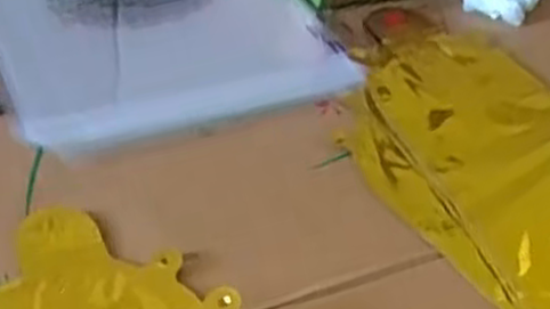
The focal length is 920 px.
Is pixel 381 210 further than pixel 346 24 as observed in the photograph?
No

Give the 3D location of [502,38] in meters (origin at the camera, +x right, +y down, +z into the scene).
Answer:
(0.156, -0.080, 0.632)

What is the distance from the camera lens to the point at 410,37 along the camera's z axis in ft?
2.010

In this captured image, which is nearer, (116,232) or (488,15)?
(116,232)

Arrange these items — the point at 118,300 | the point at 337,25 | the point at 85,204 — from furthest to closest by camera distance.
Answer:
the point at 337,25
the point at 85,204
the point at 118,300

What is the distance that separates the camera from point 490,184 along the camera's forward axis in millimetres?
511

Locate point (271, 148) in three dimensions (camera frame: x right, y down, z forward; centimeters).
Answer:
(-0.2, -0.3, 52.0)

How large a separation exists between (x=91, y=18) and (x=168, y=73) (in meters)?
0.073

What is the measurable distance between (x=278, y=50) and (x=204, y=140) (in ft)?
0.320

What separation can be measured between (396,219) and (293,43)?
0.539ft

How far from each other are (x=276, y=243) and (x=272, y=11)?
214 mm

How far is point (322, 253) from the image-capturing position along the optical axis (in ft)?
1.510

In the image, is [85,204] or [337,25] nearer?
[85,204]

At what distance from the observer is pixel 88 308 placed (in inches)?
16.34

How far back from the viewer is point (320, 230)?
47.3 cm

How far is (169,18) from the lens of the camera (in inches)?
23.96

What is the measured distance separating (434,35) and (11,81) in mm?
277

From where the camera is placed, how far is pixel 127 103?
0.537m

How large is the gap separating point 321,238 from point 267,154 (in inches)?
2.71

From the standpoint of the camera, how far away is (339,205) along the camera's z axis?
48.6cm

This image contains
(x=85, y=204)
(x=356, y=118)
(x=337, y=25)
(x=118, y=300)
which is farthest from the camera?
(x=337, y=25)

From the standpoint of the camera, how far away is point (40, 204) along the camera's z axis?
466mm

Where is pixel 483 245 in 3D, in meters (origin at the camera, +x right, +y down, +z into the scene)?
(0.108, 0.047, 0.477)
